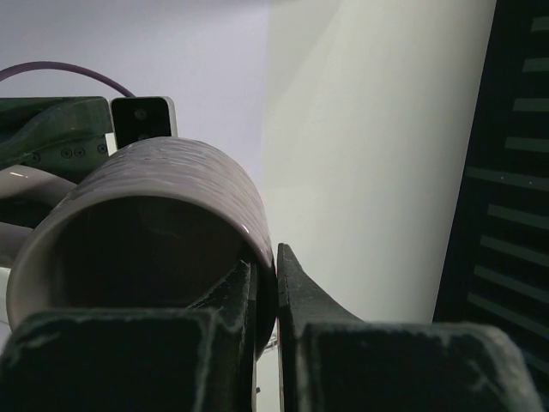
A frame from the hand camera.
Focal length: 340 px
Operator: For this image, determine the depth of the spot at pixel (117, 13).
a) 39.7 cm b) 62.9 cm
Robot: b
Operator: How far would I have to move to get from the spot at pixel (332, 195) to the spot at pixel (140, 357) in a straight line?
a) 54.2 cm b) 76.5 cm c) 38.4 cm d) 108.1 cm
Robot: d
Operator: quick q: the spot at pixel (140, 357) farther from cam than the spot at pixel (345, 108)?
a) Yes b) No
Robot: b
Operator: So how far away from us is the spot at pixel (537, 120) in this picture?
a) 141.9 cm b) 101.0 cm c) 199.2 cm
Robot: a
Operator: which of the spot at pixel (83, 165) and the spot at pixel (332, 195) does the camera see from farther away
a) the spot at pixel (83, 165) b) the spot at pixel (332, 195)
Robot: b
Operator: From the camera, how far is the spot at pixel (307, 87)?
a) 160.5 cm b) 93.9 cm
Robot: b
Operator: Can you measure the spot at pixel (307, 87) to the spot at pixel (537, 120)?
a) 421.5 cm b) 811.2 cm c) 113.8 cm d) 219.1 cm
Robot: c
